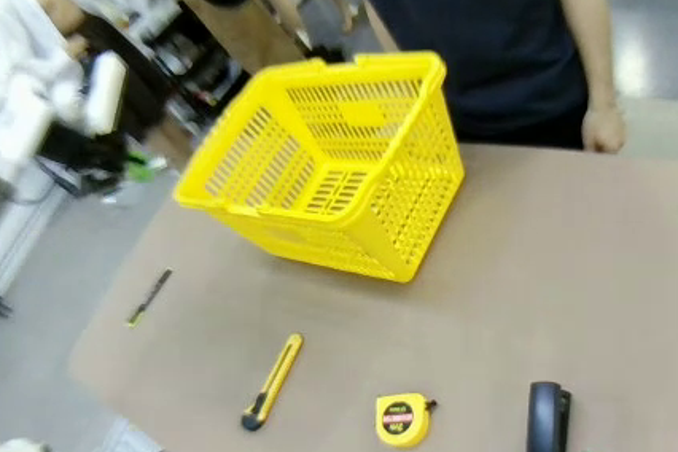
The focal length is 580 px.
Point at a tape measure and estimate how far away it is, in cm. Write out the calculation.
Position in the image: (403, 414)
Opposite edges: (405, 393), (405, 448)
Span in pixels = 448 - 393 = 55 px
True span: about 6.0 cm
Depth = focal length * true span / span in pixels = 580 * 6.0 / 55 = 63.3 cm
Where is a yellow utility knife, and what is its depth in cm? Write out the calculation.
Position in the image: (255, 414)
Opposite edges: (248, 428), (302, 338)
Span in pixels = sqrt((302 - 248)^2 + (428 - 338)^2) = 105 px
True span: about 14.1 cm
Depth = focal length * true span / span in pixels = 580 * 14.1 / 105 = 77.9 cm
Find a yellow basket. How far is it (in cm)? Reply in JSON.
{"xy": [333, 163], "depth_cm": 92.9}
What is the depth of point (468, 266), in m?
0.720
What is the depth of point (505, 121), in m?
0.948
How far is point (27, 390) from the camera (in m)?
2.580
